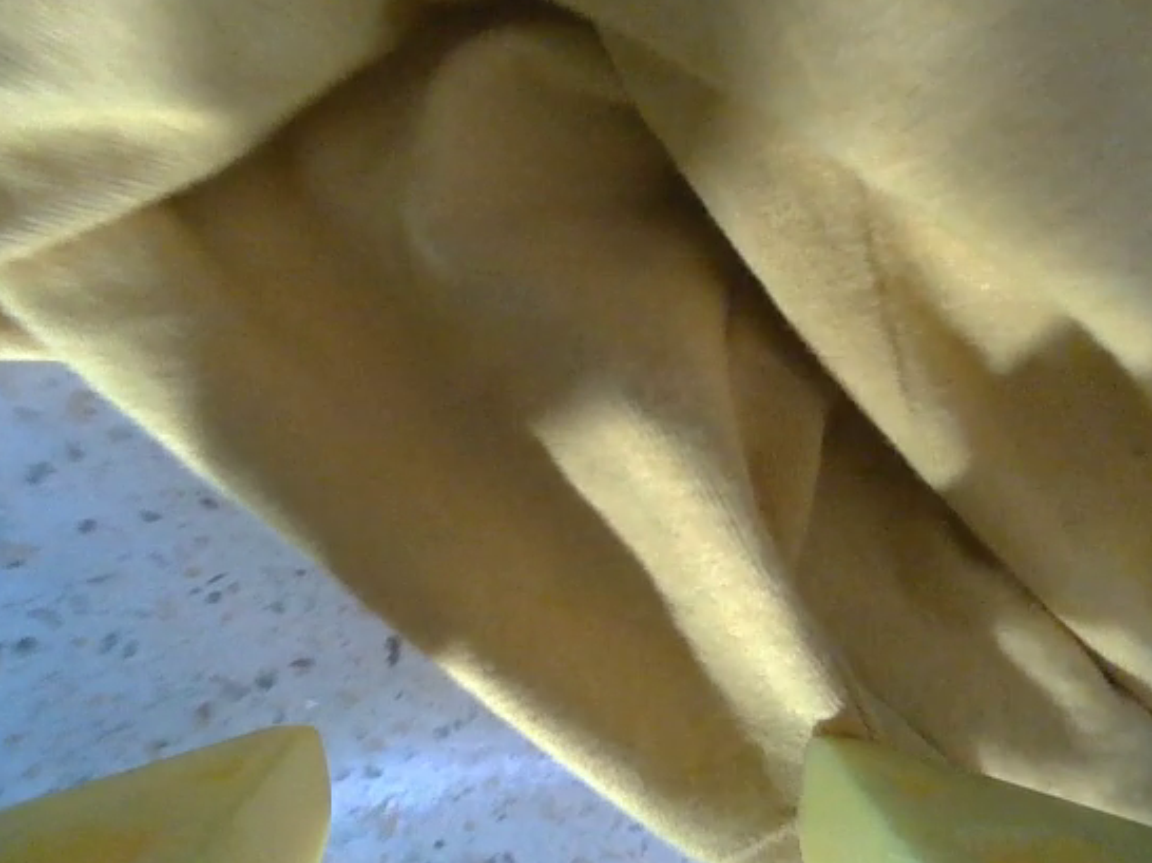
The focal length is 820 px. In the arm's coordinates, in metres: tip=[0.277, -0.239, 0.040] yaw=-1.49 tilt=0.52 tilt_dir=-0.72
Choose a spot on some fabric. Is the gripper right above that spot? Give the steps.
Fabric: at (722, 344)
Where the gripper would land: (557, 772)
Offset right in the picture ≈ 0.014 m
Offset up in the picture ≈ 0.048 m
Picture right, in the arm's axes = (cos(yaw), sin(yaw)) = (cos(-1.49), sin(-1.49)) = (0.081, -0.997)
Picture up, in the arm's axes = (-sin(yaw), cos(yaw)) = (0.997, 0.081)
Move = offset right × picture right + offset up × picture up = 0.014 × (0.081, -0.997) + 0.048 × (0.997, 0.081) = (0.049, -0.010) m
Target = tip + move = (0.277, -0.239) + (0.049, -0.010) = (0.326, -0.249) m
Distance to move = √(0.049² + (-0.010)²) = 0.050 m
Lined up (within 0.02 m)? 0.050 ≥ 0.02, so no
